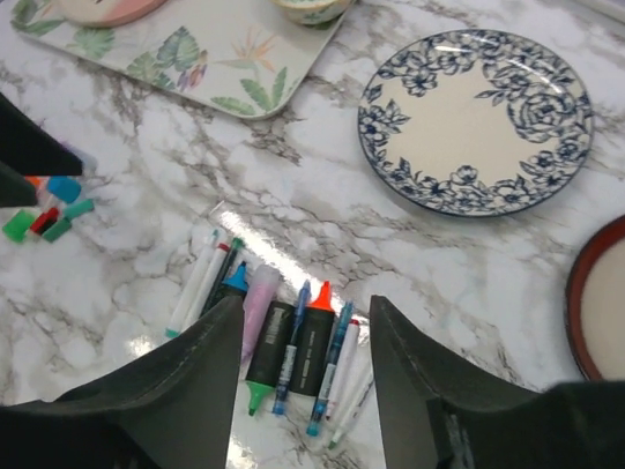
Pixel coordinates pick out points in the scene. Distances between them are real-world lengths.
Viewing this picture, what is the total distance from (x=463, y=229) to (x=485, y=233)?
0.020 m

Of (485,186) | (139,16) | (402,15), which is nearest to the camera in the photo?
(485,186)

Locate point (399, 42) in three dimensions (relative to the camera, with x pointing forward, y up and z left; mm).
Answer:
(514, 217, -98)

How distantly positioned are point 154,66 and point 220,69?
0.088 m

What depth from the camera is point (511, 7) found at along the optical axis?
0.505 meters

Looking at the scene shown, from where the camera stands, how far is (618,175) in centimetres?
40.8

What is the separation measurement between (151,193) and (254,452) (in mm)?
285

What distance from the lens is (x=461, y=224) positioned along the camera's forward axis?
417 millimetres

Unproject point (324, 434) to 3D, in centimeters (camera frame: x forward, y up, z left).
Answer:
(36.8, -16.5, -1.0)

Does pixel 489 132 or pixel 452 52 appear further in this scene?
pixel 452 52

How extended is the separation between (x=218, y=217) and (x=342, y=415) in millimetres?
227

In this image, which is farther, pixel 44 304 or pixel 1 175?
pixel 44 304

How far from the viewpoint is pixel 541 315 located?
373 mm

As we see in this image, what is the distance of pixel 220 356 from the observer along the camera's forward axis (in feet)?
0.374

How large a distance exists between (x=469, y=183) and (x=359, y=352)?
0.612ft

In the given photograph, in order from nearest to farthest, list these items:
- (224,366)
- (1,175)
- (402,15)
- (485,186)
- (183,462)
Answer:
(183,462)
(224,366)
(1,175)
(485,186)
(402,15)

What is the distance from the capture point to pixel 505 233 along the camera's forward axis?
40.5cm

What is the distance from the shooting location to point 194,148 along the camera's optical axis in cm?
50.7

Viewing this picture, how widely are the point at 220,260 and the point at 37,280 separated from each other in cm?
20.6

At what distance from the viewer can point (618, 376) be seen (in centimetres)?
33.6

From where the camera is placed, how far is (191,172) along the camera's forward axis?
49.5 cm

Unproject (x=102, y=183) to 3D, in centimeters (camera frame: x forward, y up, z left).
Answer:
(51.2, 5.7, 23.5)

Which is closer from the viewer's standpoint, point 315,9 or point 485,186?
point 485,186
